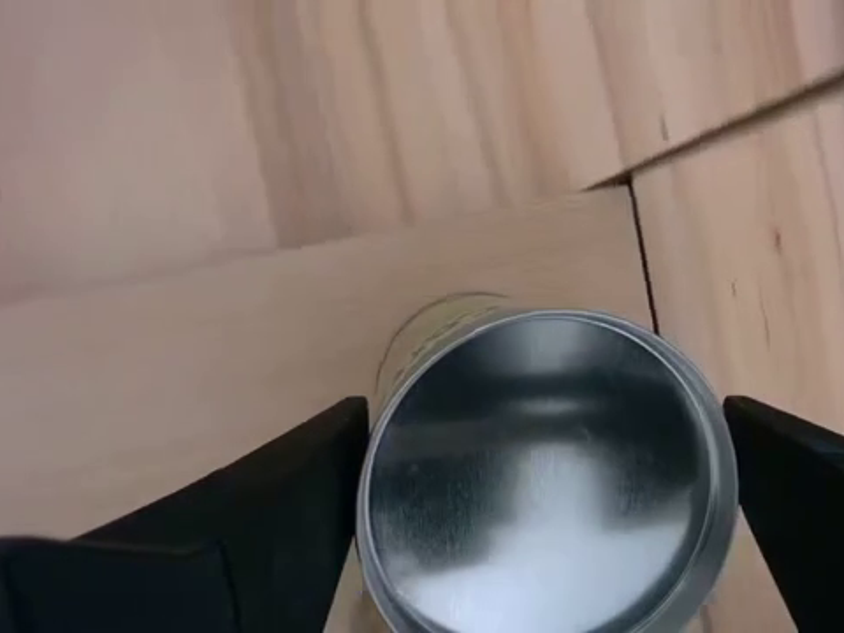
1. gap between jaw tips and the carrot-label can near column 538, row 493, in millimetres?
approximately 15 millimetres
